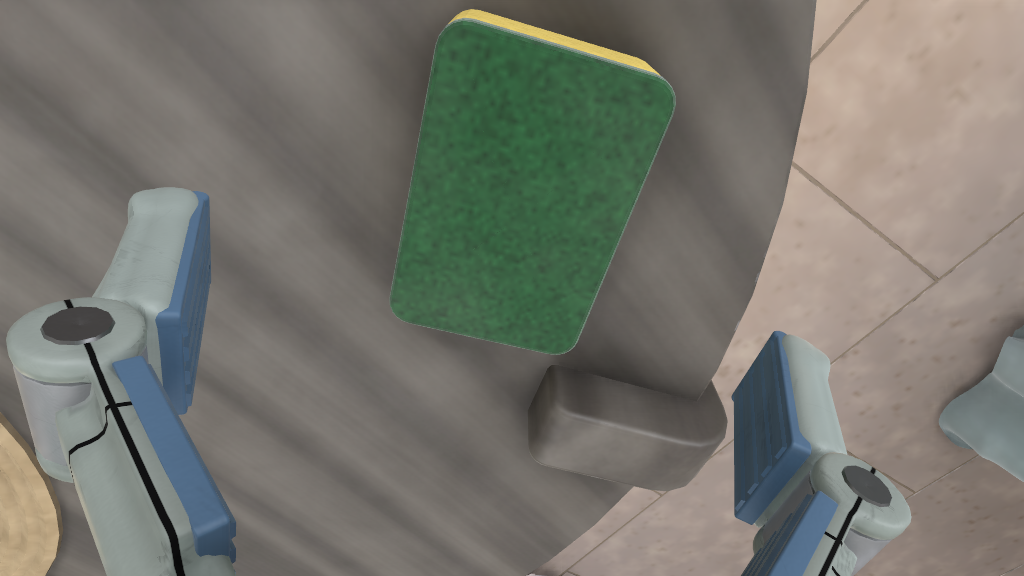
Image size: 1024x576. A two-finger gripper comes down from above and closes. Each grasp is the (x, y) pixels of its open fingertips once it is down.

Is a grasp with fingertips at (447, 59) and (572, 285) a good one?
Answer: No

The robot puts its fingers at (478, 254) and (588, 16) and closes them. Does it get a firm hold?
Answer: No

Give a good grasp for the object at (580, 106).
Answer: [[385, 151], [640, 217]]

